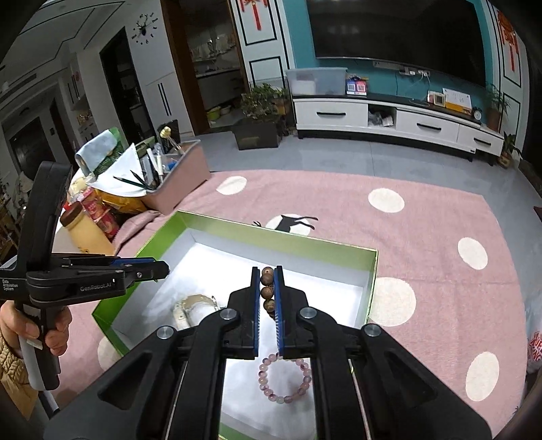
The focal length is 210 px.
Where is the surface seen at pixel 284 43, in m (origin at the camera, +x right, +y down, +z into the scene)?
(0.149, -1.579, 1.369)

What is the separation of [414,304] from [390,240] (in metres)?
0.108

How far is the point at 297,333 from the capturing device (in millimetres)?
73

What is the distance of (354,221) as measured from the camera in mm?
319

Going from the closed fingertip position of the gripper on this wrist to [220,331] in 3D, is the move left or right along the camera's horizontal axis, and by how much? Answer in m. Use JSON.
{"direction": "left", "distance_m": 0.019}

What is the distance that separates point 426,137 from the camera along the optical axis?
122.9 cm

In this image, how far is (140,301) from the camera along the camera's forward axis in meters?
0.243

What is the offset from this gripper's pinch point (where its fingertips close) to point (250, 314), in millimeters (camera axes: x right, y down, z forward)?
(-9, 4, -45)

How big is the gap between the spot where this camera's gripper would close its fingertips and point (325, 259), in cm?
11.3

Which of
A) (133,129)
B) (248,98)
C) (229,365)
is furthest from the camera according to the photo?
(133,129)

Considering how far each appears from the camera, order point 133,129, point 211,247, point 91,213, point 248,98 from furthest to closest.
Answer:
point 133,129 → point 248,98 → point 91,213 → point 211,247

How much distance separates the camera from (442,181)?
102.1 centimetres

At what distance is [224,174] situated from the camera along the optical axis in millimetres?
506

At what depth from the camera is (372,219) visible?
31.4 centimetres

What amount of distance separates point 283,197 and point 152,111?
3015 mm

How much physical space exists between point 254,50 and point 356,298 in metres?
2.130

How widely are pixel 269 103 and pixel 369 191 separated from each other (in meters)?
1.658

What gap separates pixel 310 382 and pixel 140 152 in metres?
0.601

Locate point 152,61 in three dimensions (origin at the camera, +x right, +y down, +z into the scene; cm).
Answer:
(-148.4, -204.4, 178.8)

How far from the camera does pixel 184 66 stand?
6.153 ft

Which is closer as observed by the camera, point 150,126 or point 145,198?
point 145,198

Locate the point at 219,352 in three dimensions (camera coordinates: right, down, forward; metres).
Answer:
(-0.016, 0.044, 0.058)

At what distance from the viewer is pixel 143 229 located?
401 mm

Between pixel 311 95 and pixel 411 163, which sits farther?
pixel 311 95

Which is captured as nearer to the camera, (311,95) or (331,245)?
(331,245)

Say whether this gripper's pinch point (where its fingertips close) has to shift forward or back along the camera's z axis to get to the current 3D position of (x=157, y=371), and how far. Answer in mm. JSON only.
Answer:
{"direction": "back", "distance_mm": 85}

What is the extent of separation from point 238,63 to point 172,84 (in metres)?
1.677
